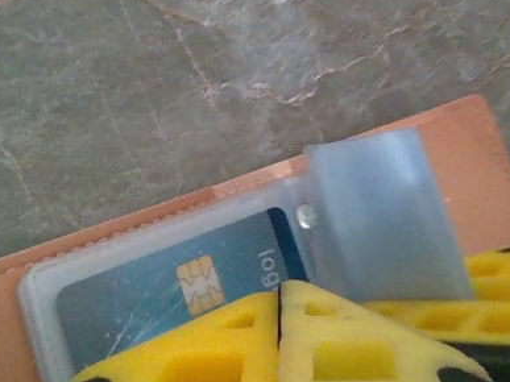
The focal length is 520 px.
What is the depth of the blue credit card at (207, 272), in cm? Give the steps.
Real size ≈ 5.2 cm
Endpoints: (63, 331), (293, 238)
Size in the image = √((293 - 63)² + (331 - 238)²) = 248 px
Distance = focal length × real size / size in the image = 520 × 5.2 / 248 = 10.9 cm
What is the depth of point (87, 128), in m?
0.121
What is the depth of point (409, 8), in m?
0.183
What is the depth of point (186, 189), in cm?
12.8
